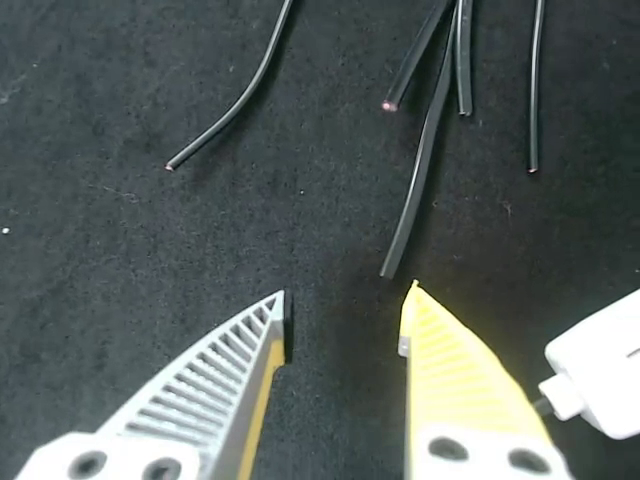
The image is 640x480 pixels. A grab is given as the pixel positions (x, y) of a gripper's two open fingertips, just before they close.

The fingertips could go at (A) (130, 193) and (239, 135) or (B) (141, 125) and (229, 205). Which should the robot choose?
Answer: B

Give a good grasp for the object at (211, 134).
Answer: [[167, 114], [238, 180]]

